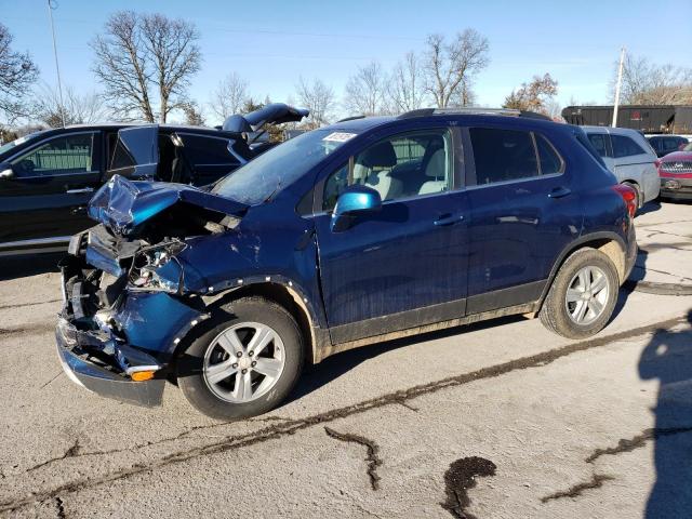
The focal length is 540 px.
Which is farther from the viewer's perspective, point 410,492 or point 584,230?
point 584,230

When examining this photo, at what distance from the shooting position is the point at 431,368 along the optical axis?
13.6 ft

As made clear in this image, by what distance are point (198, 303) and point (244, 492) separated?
1.06 metres

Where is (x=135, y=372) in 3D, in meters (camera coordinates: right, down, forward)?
(-1.15, 0.62, 2.95)

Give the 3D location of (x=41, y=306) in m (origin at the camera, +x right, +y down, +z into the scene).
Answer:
(-3.32, 0.51, 5.86)

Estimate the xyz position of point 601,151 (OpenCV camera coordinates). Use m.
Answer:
(5.19, -2.18, 10.91)

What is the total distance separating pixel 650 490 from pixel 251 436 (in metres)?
2.15

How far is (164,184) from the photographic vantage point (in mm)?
3525

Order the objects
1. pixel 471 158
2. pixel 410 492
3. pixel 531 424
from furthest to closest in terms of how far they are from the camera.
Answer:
pixel 471 158 > pixel 531 424 > pixel 410 492

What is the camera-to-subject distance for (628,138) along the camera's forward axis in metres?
11.2

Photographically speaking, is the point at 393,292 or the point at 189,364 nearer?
the point at 189,364

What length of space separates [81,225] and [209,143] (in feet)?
6.50

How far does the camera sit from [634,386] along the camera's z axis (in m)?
3.80

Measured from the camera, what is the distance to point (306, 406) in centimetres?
358

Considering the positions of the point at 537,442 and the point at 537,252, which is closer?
the point at 537,442

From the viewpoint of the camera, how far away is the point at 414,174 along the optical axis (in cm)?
397

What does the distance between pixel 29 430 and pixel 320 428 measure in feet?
5.88

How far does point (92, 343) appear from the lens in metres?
3.01

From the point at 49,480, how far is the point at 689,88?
8186 cm

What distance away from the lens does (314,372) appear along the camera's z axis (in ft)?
13.4

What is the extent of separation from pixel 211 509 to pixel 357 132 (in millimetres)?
2563

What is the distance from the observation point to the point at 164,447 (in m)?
3.12

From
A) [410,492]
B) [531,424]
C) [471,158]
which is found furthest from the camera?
[471,158]
